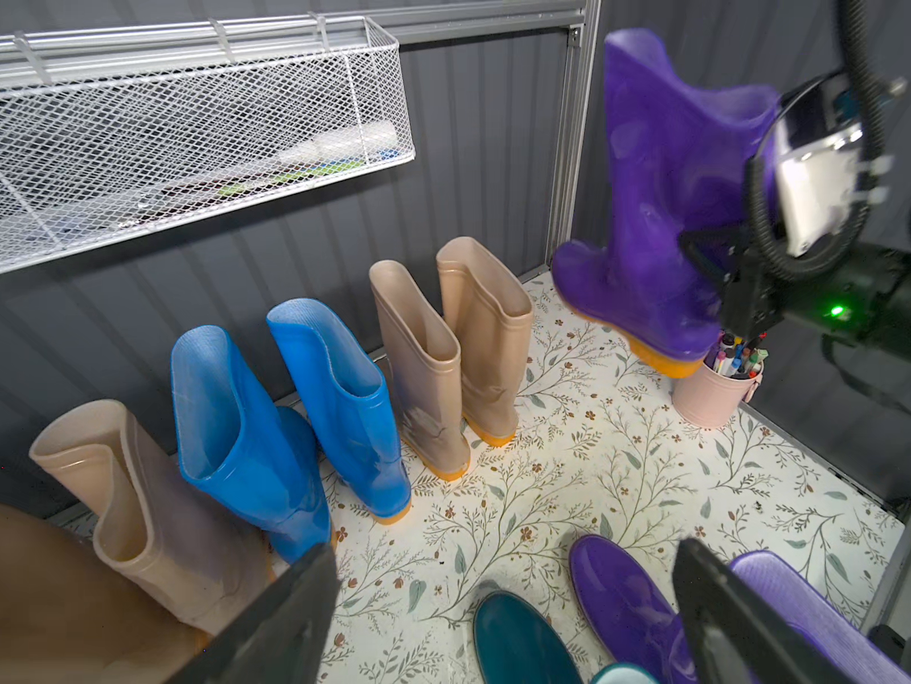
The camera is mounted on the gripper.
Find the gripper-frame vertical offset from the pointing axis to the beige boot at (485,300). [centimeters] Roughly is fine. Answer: down: 7
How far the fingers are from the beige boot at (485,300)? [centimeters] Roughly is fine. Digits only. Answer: 34
